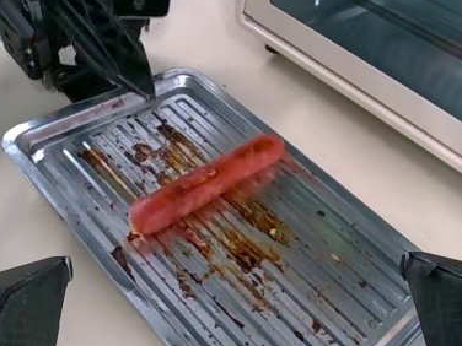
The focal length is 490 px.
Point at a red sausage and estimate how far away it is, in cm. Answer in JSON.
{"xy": [155, 212], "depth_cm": 26.0}
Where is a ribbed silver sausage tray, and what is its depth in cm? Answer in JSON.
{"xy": [278, 298], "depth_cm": 25.5}
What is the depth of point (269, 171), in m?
0.310
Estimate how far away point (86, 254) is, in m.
0.276
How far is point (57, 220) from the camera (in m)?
0.292
